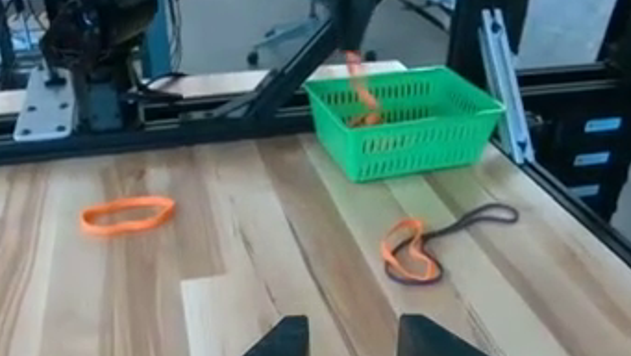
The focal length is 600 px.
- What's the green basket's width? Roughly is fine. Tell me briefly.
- About 6 inches.
